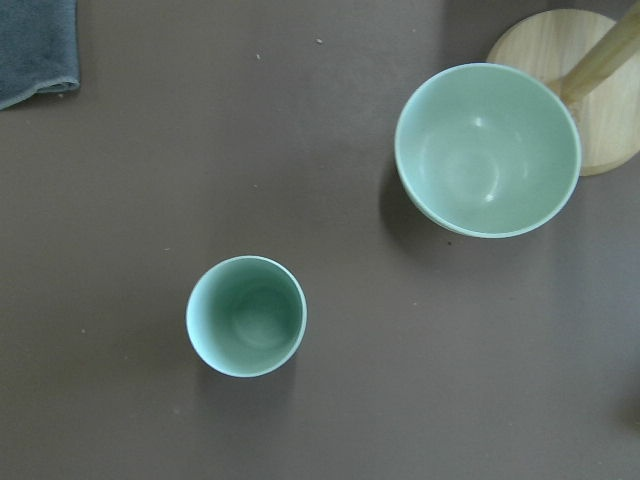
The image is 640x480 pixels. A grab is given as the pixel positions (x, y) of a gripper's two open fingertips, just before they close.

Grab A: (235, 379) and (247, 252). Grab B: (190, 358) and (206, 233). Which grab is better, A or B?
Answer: A

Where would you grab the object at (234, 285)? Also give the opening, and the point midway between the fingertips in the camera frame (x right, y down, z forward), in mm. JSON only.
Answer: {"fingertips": [[252, 382], [255, 251]], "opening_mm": 90, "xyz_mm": [-47, 54, 322]}

